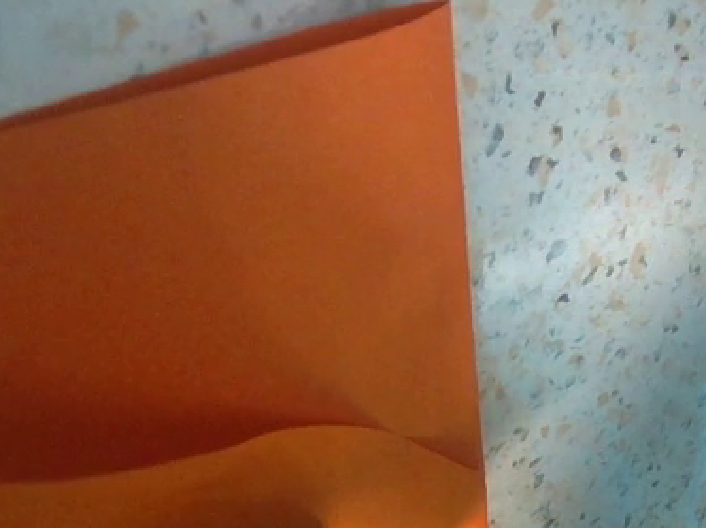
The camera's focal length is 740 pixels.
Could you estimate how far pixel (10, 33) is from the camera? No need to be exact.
Its depth is about 54 mm.
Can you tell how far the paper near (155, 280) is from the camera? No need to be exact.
Roughly 65 mm from the viewpoint.
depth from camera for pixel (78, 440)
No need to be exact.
66 mm from the camera.
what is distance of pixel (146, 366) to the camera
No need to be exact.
It's 68 mm away.
